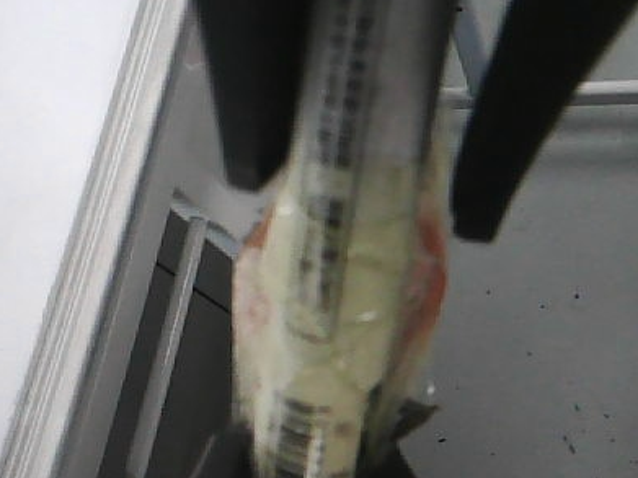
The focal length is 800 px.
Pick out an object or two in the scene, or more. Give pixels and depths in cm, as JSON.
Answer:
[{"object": "marker barrel", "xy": [345, 317], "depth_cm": 8.7}]

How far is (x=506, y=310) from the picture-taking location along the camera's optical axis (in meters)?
1.091

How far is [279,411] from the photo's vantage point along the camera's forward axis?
0.307ft

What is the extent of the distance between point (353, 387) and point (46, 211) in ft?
0.715

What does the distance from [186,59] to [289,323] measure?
10.90 inches

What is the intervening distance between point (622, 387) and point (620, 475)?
0.351 ft

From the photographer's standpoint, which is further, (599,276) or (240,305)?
(599,276)

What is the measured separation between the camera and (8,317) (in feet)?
0.886

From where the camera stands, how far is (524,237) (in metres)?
1.126

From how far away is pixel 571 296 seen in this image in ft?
3.508

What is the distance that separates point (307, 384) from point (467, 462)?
993 mm

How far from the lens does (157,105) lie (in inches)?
12.32

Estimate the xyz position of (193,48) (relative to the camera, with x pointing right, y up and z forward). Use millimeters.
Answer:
(-55, 83, 352)

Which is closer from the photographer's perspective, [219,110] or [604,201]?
[219,110]

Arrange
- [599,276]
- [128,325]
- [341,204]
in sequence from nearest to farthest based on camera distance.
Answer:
[341,204] → [128,325] → [599,276]

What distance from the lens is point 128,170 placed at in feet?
0.989

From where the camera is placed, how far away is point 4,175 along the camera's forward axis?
27.7cm

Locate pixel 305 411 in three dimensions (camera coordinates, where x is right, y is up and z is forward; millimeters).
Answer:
(-2, -20, 92)
